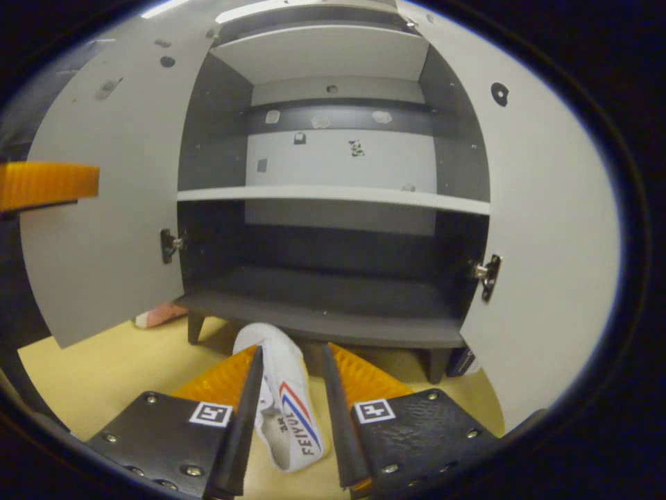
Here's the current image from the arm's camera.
camera-to-white shelf at (x=330, y=194) distance (centimetres): 24.9
more distant: the point at (x=268, y=172) or the yellow floor at (x=122, y=368): point at (x=268, y=172)
camera-nearest of the point at (x=396, y=219) and the dark bottom shelf at (x=323, y=305): dark bottom shelf at (x=323, y=305)
the white shoe at (x=285, y=403) z-depth (centimetres): 15.9
distance the dark bottom shelf at (x=323, y=305) to the white shelf at (x=330, y=194) (centimetres): 18.8
the point at (x=394, y=180) camera range (centimetres): 50.0
depth diff the point at (x=212, y=155) - the point at (x=371, y=333) (centimetres): 11.5
depth of the point at (x=381, y=323) (centimetres): 28.3
